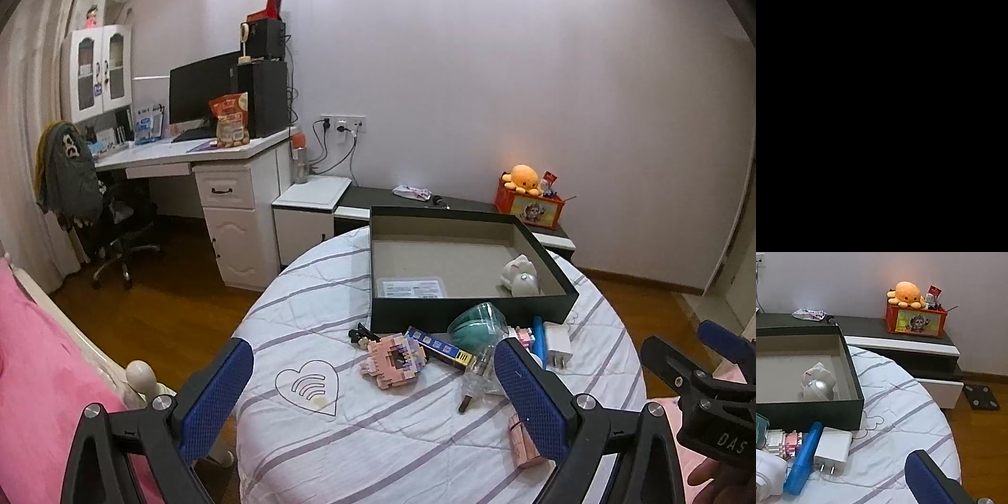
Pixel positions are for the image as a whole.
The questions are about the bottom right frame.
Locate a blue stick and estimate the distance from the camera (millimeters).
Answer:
[804,459], 272 millimeters

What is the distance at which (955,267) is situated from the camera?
1430mm

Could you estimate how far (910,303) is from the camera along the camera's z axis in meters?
1.313

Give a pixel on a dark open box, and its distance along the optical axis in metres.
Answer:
[762, 405], 0.285 metres

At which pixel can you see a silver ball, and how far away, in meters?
(819, 383), 0.352 meters

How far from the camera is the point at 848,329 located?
134.8 centimetres

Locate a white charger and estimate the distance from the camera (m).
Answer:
(834, 451), 0.292 m

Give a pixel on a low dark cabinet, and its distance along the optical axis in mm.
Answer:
(901, 342), 1313 mm

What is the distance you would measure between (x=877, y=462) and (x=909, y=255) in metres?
1.345

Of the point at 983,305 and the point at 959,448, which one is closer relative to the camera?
the point at 959,448

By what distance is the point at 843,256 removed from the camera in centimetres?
132.4

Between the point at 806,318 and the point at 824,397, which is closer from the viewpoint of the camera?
the point at 824,397

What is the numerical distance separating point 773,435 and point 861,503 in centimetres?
13.8

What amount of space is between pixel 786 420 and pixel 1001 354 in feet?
6.125

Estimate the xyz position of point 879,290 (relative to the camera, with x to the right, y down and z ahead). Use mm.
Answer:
(6, -523, 1465)

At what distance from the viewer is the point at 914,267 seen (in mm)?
1409

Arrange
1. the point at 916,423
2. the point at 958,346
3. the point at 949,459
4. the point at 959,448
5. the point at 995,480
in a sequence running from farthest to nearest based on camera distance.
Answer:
the point at 958,346 > the point at 959,448 > the point at 995,480 > the point at 916,423 > the point at 949,459

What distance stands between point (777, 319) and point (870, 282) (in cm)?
60.1

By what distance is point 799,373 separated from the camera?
440 mm

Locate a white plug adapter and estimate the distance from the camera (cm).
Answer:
(760, 475), 21.6 cm

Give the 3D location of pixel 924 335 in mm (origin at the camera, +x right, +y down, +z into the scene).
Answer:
(252, -239, 1421)

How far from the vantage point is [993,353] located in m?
1.799

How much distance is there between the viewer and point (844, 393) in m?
0.413
